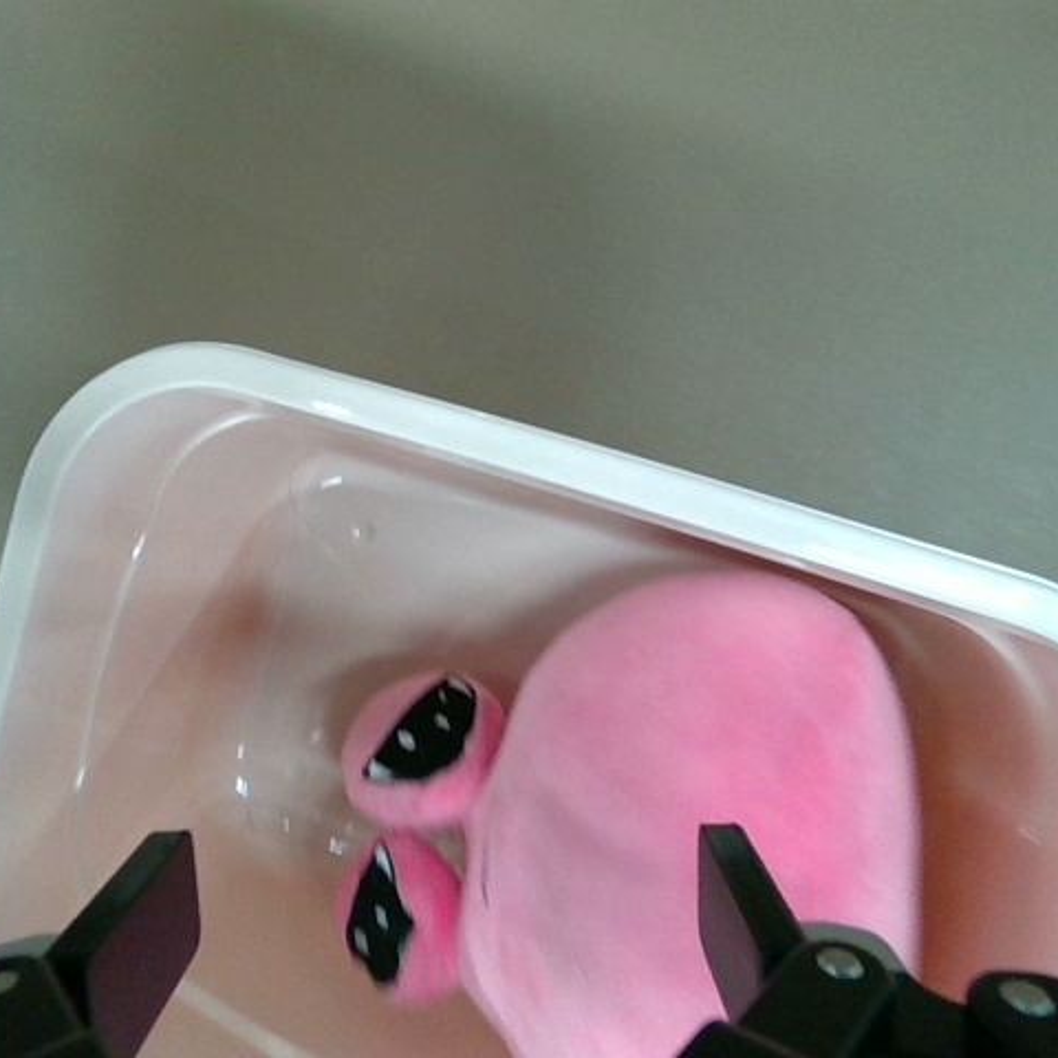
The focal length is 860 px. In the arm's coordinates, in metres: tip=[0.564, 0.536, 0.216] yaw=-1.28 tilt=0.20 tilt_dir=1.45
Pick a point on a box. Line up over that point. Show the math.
Box: at (252, 538)
Spot straight below the gripper: (536, 700)
Error right in the image ≈ -0.130 m
Error up in the image ≈ 0.051 m
Image right, in the arm's axes = (cos(yaw), sin(yaw)) = (cos(-1.28), sin(-1.28)) = (0.287, -0.958)
Image up, in the arm's axes = (-sin(yaw), cos(yaw)) = (0.958, 0.287)
Move = error right * image right + error up * image up = -0.130 * (0.287, -0.958) + 0.051 * (0.958, 0.287) = (0.012, 0.139) m
Goal = tip + move = (0.564, 0.536) + (0.012, 0.139) = (0.576, 0.675) m
Length of the move = sqrt(0.012^2 + 0.139^2) = 0.140 m
Lined up before moving (within 0.02 m)? 0.140 >= 0.02, so no
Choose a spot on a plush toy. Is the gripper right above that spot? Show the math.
Plush toy: at (713, 695)
Spot straight below the gripper: (536, 700)
Error right in the image ≈ 0.056 m
Error up in the image ≈ 0.006 m
Image right, in the arm's axes = (cos(yaw), sin(yaw)) = (cos(-1.28), sin(-1.28)) = (0.287, -0.958)
Image up, in the arm's axes = (-sin(yaw), cos(yaw)) = (0.958, 0.287)
Move = error right * image right + error up * image up = 0.056 * (0.287, -0.958) + 0.006 * (0.958, 0.287) = (0.022, -0.052) m
Goal = tip + move = (0.564, 0.536) + (0.022, -0.052) = (0.586, 0.484) m
Length of the move = sqrt(0.022^2 + (-0.052)^2) = 0.056 m
Lined up (within 0.02 m)? 0.056 >= 0.02, so no
